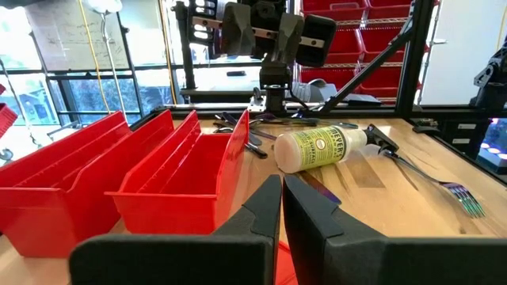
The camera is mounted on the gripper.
Q: how far ahead of the gripper tips is the fork near 469,202 along its axis
Tell me briefly.
A: 215 millimeters along the approach axis.
Q: From what the wrist cam shows, up or down to be dead-on the fork near 469,202? Tell me briefly.
A: Needs to go down.
Q: How far forward must the end effector still travel before its fingertips draw level with the bottle near 310,149? Tell me briefly.
A: Close to 315 millimeters.
Q: Gripper needs to go left or right to reach the fork near 469,202? Tell me briefly.
A: Going by the photo, right.
